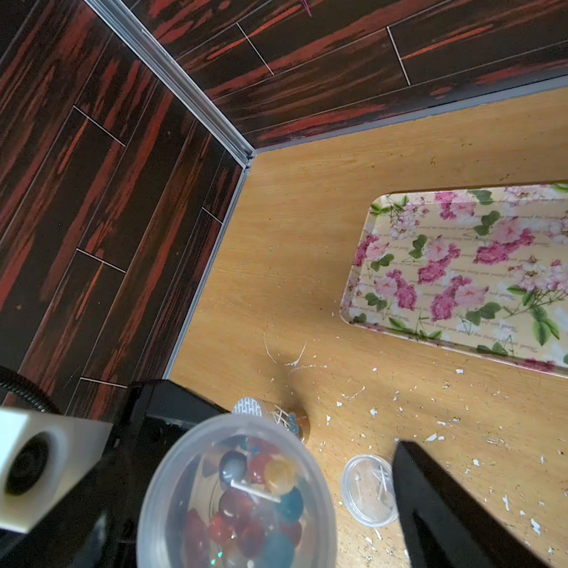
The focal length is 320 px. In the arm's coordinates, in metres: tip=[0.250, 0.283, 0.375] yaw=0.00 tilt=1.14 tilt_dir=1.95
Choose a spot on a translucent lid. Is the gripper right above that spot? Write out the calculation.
Translucent lid: at (368, 492)
Where the gripper would land: (470, 484)
Gap right in the picture ≈ -0.069 m
Gap up in the picture ≈ -0.007 m
Picture right, in the arm's axes = (cos(yaw), sin(yaw)) = (cos(0.00), sin(0.00)) = (1.000, 0.000)
Picture up, in the arm's axes = (-sin(yaw), cos(yaw)) = (0.000, 1.000)
Move = gap right × picture right + gap up × picture up = -0.069 × (1.000, 0.000) + (-0.007) × (0.000, 1.000) = (-0.069, -0.007) m
Target = tip + move = (0.250, 0.283) + (-0.069, -0.007) = (0.181, 0.276) m
Distance to move = √((-0.069)² + (-0.007)²) = 0.069 m
Lined up (within 0.02 m)? 0.069 ≥ 0.02, so no
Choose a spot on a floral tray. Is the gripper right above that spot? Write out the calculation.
Floral tray: at (491, 273)
Where the gripper would land: (470, 484)
Gap right in the picture ≈ 0.087 m
Gap up in the picture ≈ 0.212 m
Picture right, in the arm's axes = (cos(yaw), sin(yaw)) = (cos(0.00), sin(0.00)) = (1.000, 0.000)
Picture up, in the arm's axes = (-sin(yaw), cos(yaw)) = (0.000, 1.000)
Move = gap right × picture right + gap up × picture up = 0.087 × (1.000, 0.000) + 0.212 × (0.000, 1.000) = (0.087, 0.212) m
Target = tip + move = (0.250, 0.283) + (0.087, 0.212) = (0.337, 0.495) m
Distance to move = √(0.087² + 0.212²) = 0.229 m
Lined up (within 0.02 m)? 0.229 ≥ 0.02, so no
